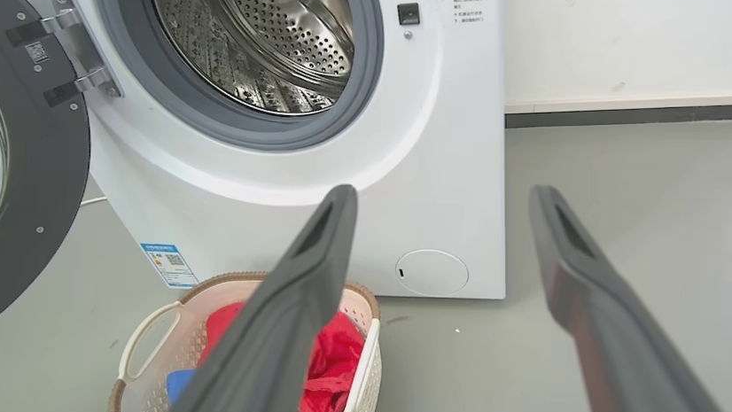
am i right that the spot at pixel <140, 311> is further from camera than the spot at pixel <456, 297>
yes
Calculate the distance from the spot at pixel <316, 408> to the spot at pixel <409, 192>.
28.4 centimeters
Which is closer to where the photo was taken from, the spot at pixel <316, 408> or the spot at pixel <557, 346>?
the spot at pixel <316, 408>
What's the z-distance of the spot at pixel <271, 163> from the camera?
62.8 centimeters
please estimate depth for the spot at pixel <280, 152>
61.4 centimeters
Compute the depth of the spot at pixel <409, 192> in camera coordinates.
58.1 centimeters
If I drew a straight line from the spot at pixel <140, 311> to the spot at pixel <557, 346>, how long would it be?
73.8 centimeters
